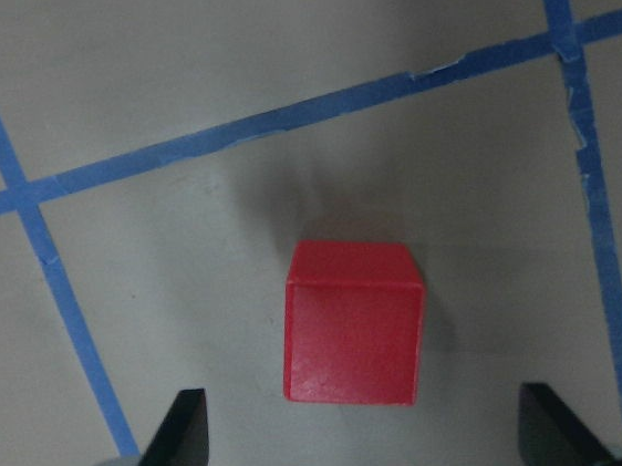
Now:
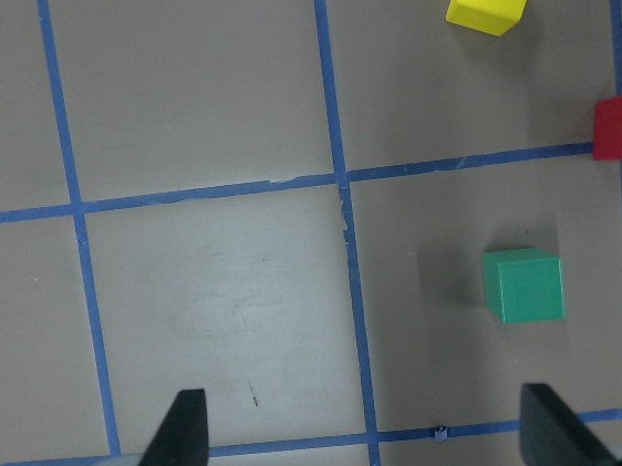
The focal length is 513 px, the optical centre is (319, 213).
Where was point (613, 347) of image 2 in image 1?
out of view
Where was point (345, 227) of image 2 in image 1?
[581, 144]
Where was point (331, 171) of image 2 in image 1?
[542, 28]
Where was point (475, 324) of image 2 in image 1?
out of view
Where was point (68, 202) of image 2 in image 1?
[0, 186]
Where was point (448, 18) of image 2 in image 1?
out of view
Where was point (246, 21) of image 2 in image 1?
out of view
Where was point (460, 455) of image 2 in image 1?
out of view
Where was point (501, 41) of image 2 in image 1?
out of view
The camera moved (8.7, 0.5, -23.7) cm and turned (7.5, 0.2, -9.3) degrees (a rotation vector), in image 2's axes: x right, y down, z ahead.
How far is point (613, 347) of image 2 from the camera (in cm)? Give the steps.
In image 1: out of view, so can't triangulate
Depth: about 45.3 cm
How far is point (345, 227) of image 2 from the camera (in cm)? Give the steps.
In image 1: (581, 144)
Lens distortion: small
Corrected for the turn = (581, 144) rotated by (-7.5, -0.2, 9.3) degrees = (580, 254)
Parallax in x = 580 - 345 = 235 px
Pixels from centre = 580 - 319 = 261 px
Depth = (focal length * move right - pixels from centre * move ahead) / parallax = (513 * 8.7 - 261 * (-23.7)) / 235 = (4463.1 - (-6185.7)) / 235 = 10648.8 / 235 = 45.3 cm
